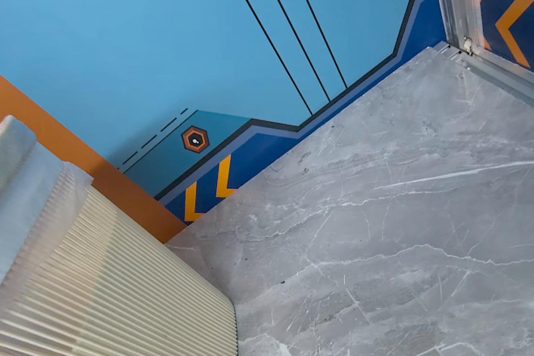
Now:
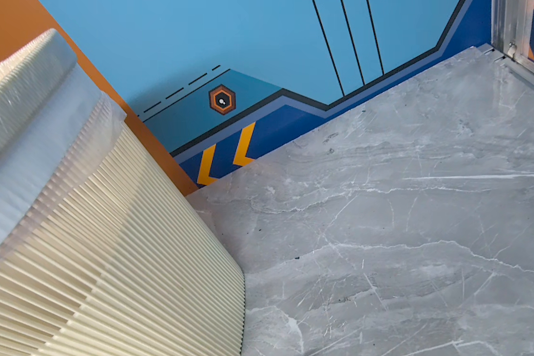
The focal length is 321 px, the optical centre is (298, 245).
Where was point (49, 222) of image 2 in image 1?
[18, 301]
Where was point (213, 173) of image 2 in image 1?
[198, 209]
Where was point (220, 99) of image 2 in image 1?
[193, 139]
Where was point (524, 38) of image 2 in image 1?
[477, 31]
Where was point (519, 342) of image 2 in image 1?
[499, 339]
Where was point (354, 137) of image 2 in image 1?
[326, 154]
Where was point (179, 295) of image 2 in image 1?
[164, 342]
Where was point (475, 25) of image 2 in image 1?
[428, 26]
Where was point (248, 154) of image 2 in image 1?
[229, 186]
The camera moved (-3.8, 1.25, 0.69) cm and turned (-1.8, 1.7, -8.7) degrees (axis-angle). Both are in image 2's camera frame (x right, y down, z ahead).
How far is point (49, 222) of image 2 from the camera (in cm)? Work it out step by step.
Match in image 1: (18, 301)
Lens distortion: small
Without the rotation = (18, 301) rotated by (1.8, -1.7, 8.7) degrees = (-3, 247)
Disparity in x = -3 - 49 = -52 px
Pixels from centre = -3 - 298 = -301 px
Depth = (focal length * move right - pixels from centre * move ahead) / disparity = (321 * (-3.8) - (-301) * 0.69) / (-52) = (-1219.8 - (-207.69)) / (-52) = -1012.11 / (-52) = 19.5 cm
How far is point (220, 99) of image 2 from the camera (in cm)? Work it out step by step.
Match in image 1: (193, 139)
Lens distortion: small, but non-square pixels can throw off triangulation
Depth by eye ~ 53.1 cm
